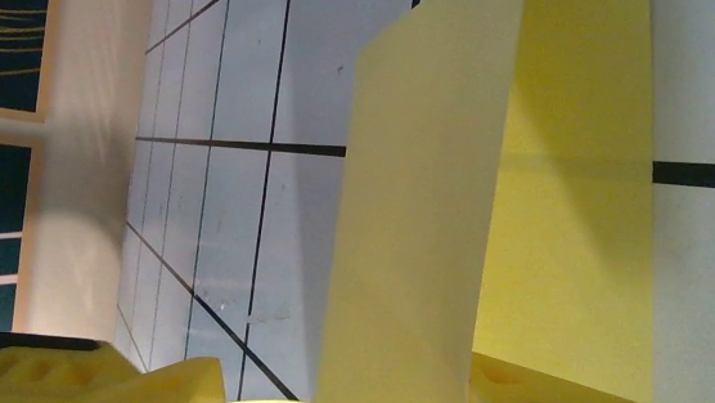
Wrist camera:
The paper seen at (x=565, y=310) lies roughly 5.1 centimetres from the fingertips.
